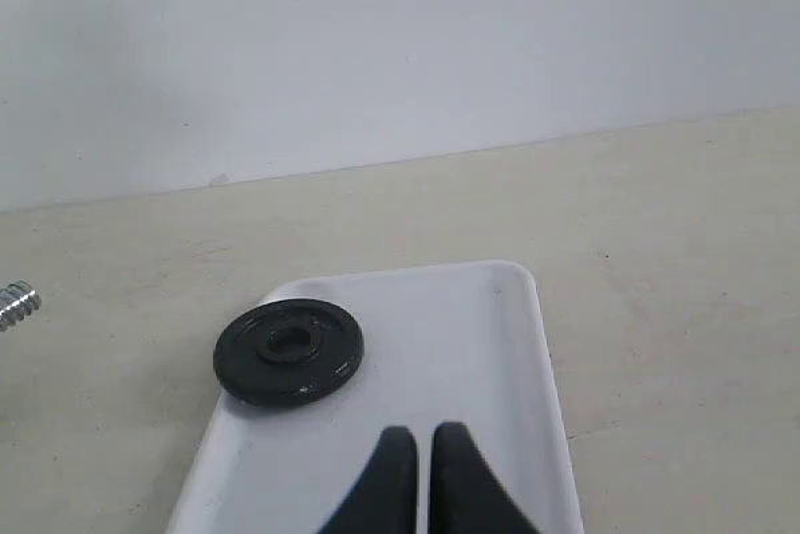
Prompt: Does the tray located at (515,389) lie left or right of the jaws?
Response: The tray located at (515,389)? right.

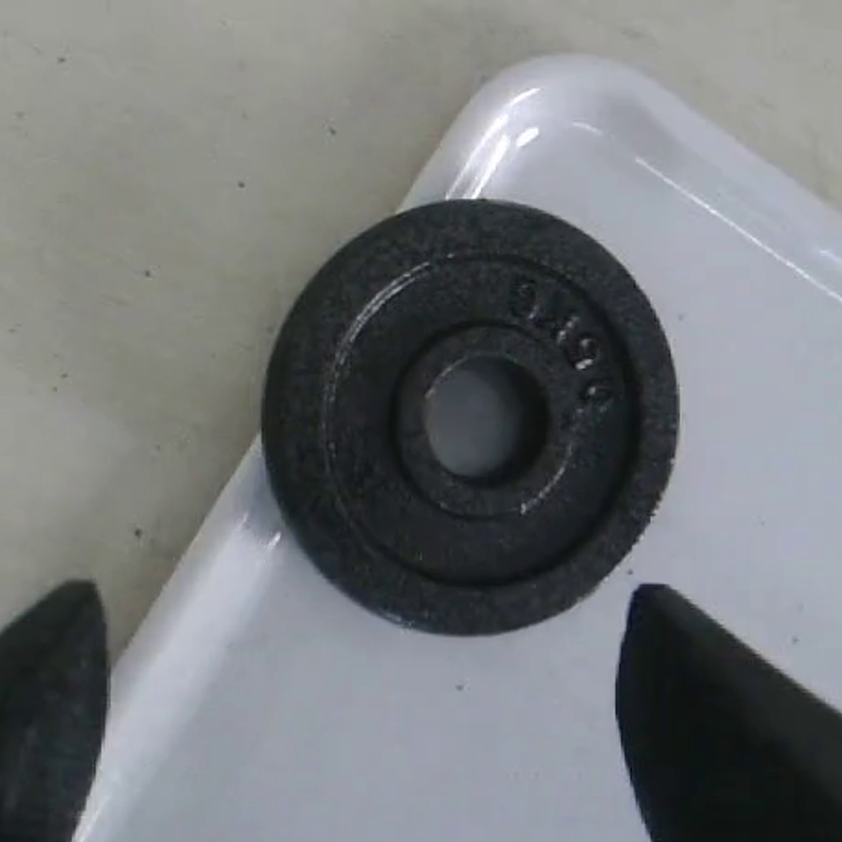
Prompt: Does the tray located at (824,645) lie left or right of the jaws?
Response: The tray located at (824,645)? right.

